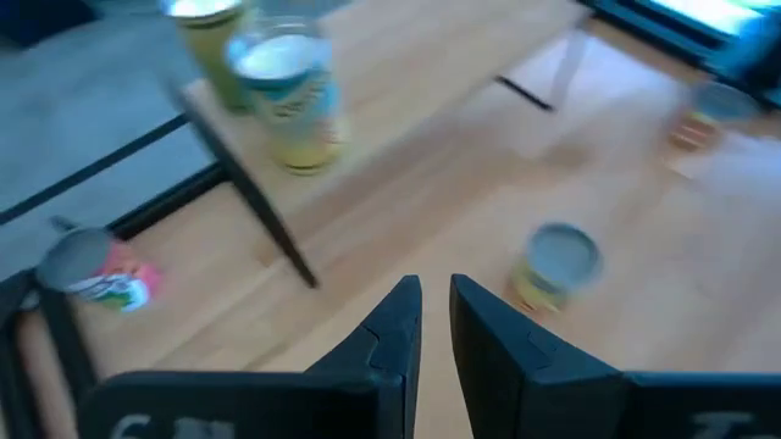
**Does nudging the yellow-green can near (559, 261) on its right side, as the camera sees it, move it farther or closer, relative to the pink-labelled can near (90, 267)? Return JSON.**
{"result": "closer"}

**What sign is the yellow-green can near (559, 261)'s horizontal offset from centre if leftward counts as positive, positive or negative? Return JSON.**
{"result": "negative"}

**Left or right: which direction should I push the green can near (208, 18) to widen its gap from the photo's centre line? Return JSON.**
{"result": "left"}

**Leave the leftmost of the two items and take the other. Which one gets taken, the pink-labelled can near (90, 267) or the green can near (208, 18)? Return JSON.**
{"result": "the green can"}

